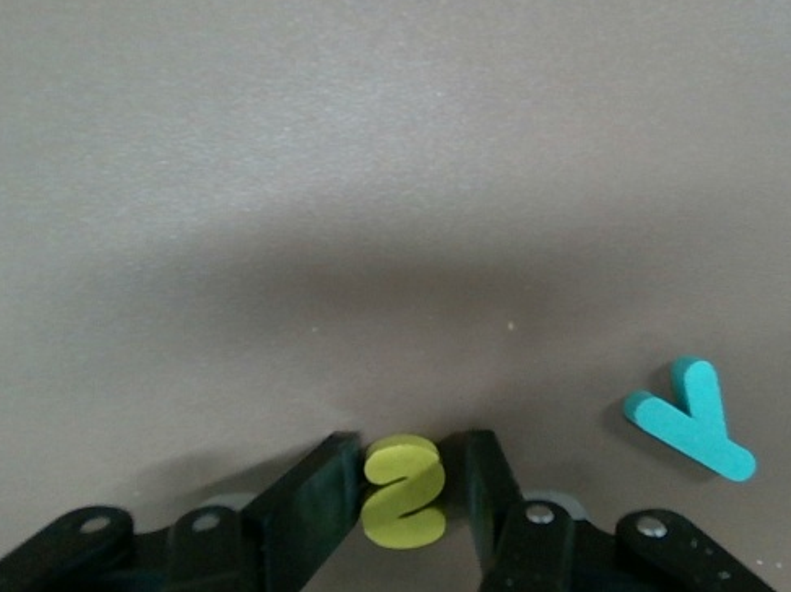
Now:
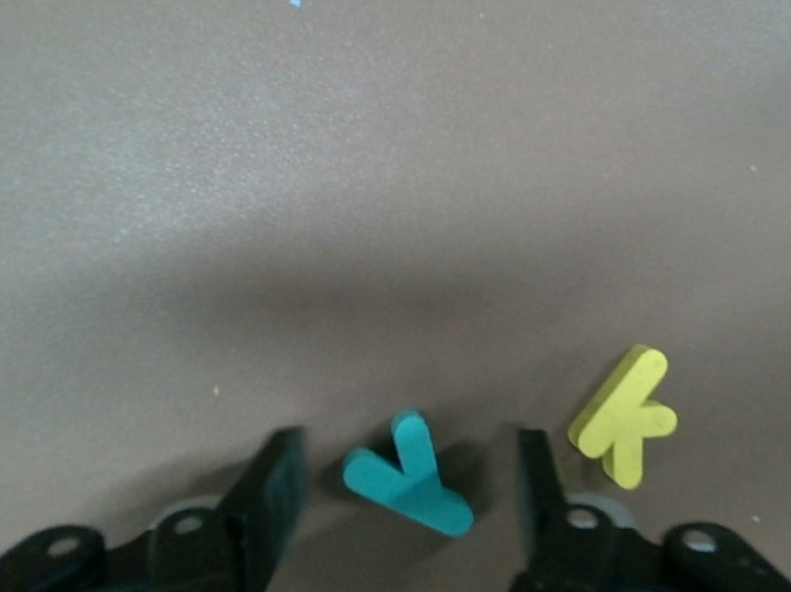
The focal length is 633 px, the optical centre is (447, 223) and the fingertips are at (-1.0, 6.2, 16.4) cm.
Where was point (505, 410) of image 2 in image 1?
[785, 360]
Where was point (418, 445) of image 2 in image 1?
[706, 389]
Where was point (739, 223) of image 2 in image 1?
out of view
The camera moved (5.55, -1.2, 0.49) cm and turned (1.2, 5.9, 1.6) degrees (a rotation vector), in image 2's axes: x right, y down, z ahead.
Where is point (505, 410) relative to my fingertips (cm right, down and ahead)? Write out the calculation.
Match in image 1: (785, 360)
Lens distortion: small
With the camera's turn undone = (785, 360) rotated by (-1.2, -5.9, -1.6) degrees = (710, 359)
Parallax in x = 710 − 505 = 205 px
Pixels from centre = 710 − 447 = 263 px
Depth = (focal length × move right − pixels from centre × move ahead) / parallax = (633 × 5.55 − 263 × 0.49) / 205 = (3513.15 − 128.87) / 205 = 3384.28 / 205 = 16.5 cm
Right of the camera = (x − centre x) × depth / focal length = (505 − 447) × 16.5 / 633 = 1.5 cm
Down from the camera = (y − centre y) × depth / focal length = (410 − 223) × 16.5 / 633 = 4.9 cm
Offset = (right, down, depth) − fingertips = (1.5, 4.9, 16.5) − (-1.0, 6.2, 16.4) = (2.5, -1.3, 0.1) cm
Would closing now pinch that exact spot? maybe
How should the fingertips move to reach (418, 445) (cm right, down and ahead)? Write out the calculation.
Match in image 1: (706, 389)
Lens distortion: small
With the camera's turn undone = (706, 389) rotated by (-1.2, -5.9, -1.6) degrees = (638, 391)
Parallax in x = 638 − 418 = 220 px
Pixels from centre = 638 − 447 = 191 px
Depth = (focal length × move right − pixels from centre × move ahead) / parallax = (633 × 5.55 − 191 × 0.49) / 220 = (3513.15 − 93.59) / 220 = 3419.56 / 220 = 15.5 cm
Right of the camera = (x − centre x) × depth / focal length = (418 − 447) × 15.5 / 633 = -0.7 cm
Down from the camera = (y − centre y) × depth / focal length = (445 − 223) × 15.5 / 633 = 5.4 cm
Offset = (right, down, depth) − fingertips = (-0.7, 5.4, 15.5) − (-1.0, 6.2, 16.4) = (0.3, -0.8, -0.9) cm
Would closing now pinch that exact spot? yes
